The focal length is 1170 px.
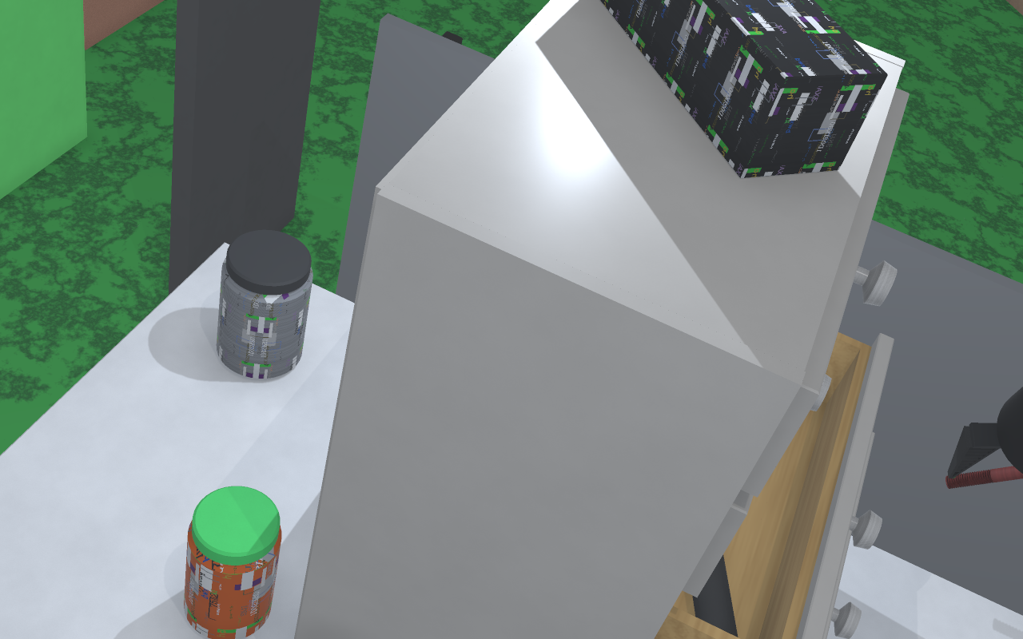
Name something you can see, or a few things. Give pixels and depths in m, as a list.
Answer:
- jar (264, 303): 1.036 m

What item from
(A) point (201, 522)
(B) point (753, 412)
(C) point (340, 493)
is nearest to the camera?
(B) point (753, 412)

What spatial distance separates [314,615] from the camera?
81.4 centimetres

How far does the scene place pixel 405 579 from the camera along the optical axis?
745 millimetres

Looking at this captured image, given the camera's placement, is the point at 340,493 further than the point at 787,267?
Yes

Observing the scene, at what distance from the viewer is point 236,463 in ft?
3.40

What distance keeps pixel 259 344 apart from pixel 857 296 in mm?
716

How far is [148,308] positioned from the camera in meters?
2.32

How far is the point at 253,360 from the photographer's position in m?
1.09

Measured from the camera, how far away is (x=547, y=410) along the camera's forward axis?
0.61m

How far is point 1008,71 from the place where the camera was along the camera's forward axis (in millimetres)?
3956

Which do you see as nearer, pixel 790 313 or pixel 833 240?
pixel 790 313

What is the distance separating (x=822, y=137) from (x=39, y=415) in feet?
5.82

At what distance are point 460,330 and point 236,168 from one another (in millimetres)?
1712

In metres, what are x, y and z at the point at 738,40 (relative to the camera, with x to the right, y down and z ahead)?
(0.123, -0.151, 0.630)

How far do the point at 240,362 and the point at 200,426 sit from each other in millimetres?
73

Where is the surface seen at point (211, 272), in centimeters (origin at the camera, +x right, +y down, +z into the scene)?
(-30.8, -4.8, 119.8)

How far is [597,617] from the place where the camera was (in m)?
0.69
